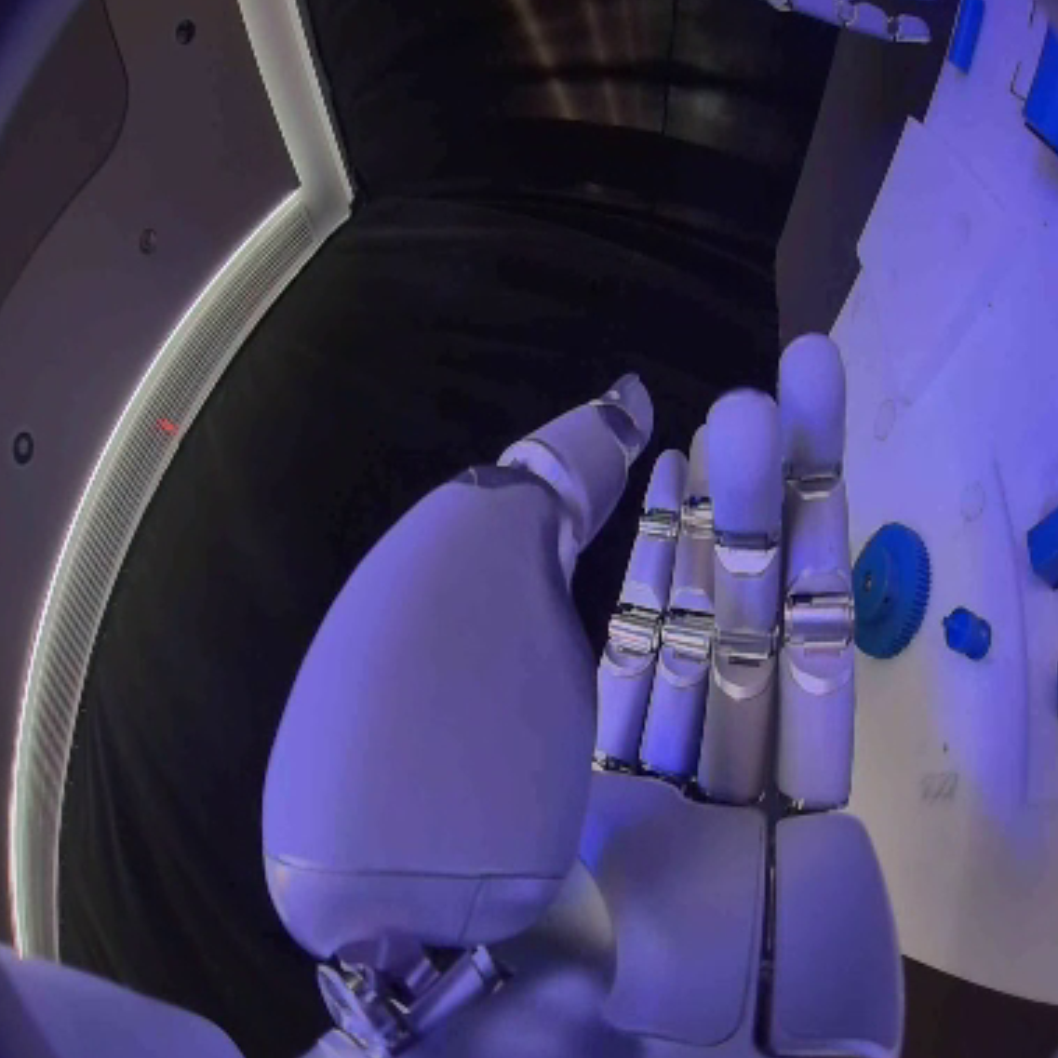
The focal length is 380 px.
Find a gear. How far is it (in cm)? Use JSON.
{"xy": [891, 590], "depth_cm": 14.9}
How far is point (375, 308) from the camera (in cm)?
94.7
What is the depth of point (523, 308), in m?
0.89
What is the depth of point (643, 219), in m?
0.99
